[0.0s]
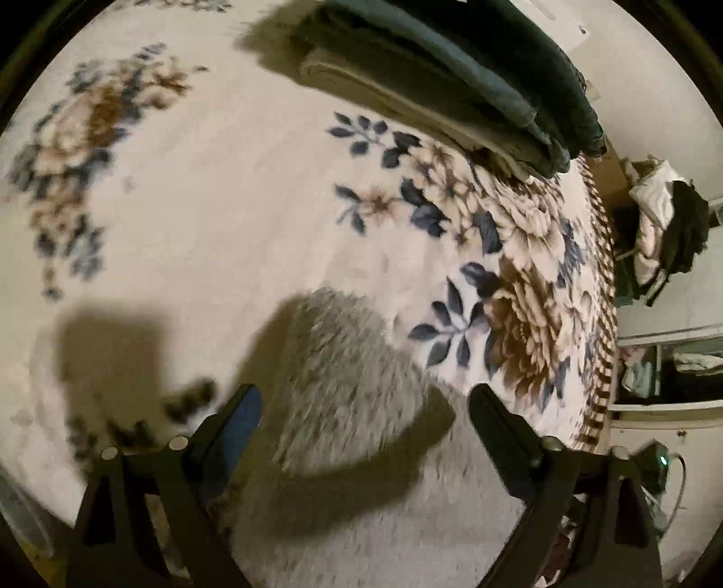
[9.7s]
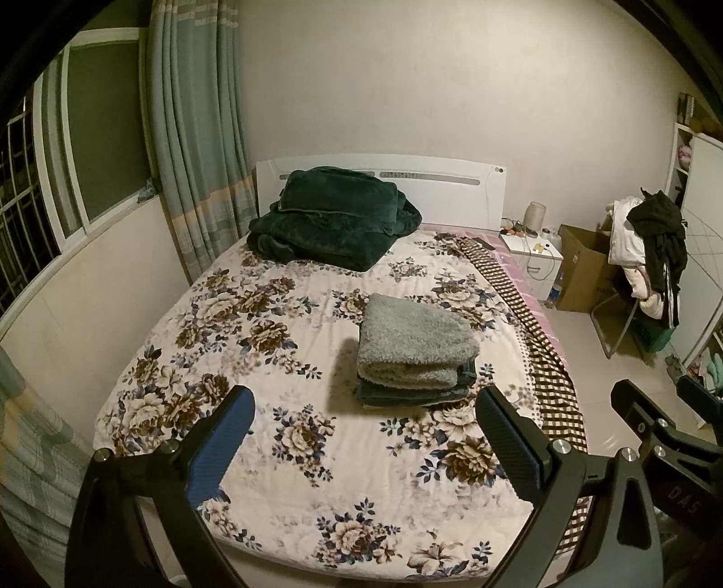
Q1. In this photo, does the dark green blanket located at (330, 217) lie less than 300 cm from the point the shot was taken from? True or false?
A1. true

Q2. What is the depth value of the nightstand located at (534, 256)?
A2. About 168.8 cm from the camera.

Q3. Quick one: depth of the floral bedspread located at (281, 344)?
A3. About 94.0 cm from the camera.

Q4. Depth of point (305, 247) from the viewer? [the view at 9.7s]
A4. Roughly 134.9 cm from the viewpoint.

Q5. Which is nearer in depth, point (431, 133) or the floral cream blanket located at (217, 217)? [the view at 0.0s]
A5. The floral cream blanket located at (217, 217) is the nearer one.

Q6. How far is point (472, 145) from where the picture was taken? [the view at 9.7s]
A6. 163.2 cm from the camera.

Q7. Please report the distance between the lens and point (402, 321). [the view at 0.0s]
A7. It's roughly 20.3 cm from the lens.

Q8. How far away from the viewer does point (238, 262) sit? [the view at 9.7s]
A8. 142.2 cm from the camera.

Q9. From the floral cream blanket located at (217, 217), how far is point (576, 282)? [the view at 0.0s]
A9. The distance is about 46.1 cm.

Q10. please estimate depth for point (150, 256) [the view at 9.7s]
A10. Close to 116.8 cm.

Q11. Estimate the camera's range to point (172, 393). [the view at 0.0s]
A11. Close to 13.8 cm.

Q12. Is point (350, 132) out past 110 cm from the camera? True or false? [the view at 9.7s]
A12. true

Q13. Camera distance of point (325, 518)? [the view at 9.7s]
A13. Its depth is about 52.5 cm.

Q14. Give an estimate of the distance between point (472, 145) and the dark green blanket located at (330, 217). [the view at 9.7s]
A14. ~117.8 cm

